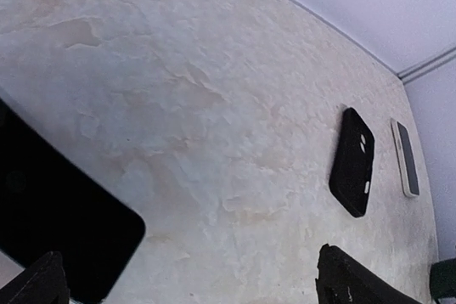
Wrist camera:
Give the straight-line distance between the phone @ [29, 200] and the tool tip. Use cm.
Answer: From the end effector fingertips to the phone @ [29, 200] it is 11.1 centimeters.
